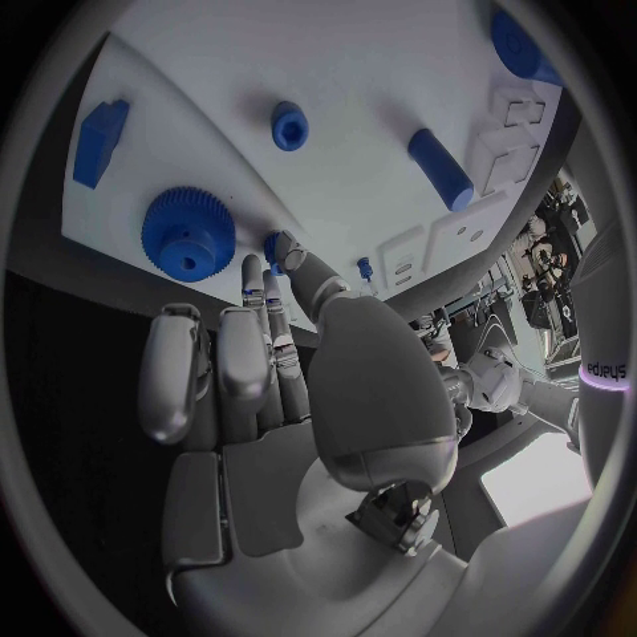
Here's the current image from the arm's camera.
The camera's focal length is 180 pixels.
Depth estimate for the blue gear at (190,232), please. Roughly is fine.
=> 0.08 metres
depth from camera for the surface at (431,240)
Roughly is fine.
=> 0.17 metres
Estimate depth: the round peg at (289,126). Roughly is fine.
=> 0.05 metres
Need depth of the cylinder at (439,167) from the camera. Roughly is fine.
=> 0.06 metres
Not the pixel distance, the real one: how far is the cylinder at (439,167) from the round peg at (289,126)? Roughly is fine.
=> 0.07 metres
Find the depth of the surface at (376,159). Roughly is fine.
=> 0.08 metres
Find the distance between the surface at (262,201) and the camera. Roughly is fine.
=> 0.10 metres
